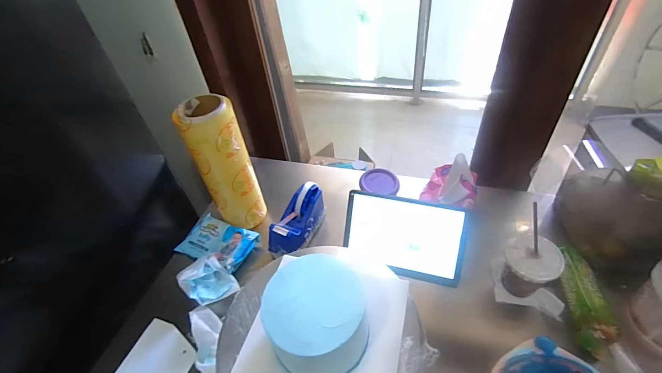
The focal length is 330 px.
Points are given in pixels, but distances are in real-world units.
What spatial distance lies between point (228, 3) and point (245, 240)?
0.593 metres

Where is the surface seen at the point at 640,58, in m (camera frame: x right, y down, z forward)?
(1.667, -0.691, 1.725)

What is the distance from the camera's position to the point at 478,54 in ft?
6.677

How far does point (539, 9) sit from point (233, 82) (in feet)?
2.512

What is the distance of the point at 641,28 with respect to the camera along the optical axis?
5.466ft

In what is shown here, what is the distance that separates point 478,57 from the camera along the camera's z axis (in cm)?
204.8

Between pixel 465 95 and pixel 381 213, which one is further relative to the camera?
pixel 465 95

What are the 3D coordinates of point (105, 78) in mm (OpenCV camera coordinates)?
(-516, -247, 766)

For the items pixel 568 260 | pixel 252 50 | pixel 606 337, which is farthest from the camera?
pixel 252 50

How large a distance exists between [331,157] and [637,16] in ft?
5.792

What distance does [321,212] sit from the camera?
778 mm

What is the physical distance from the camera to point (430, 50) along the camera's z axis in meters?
2.213

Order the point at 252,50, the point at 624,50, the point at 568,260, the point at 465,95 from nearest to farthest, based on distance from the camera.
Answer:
the point at 568,260
the point at 252,50
the point at 624,50
the point at 465,95

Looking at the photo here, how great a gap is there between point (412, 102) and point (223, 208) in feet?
6.777

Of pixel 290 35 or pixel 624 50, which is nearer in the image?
pixel 624 50

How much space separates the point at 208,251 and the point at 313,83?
2141mm

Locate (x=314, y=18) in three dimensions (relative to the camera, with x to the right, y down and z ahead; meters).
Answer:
(-0.113, -1.175, 2.291)

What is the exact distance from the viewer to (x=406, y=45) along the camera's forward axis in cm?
225.9

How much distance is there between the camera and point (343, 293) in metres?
0.420

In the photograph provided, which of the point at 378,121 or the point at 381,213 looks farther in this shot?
the point at 378,121

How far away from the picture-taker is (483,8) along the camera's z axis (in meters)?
1.869

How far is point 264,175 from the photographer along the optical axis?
42.65 inches

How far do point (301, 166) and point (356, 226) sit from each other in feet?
1.477
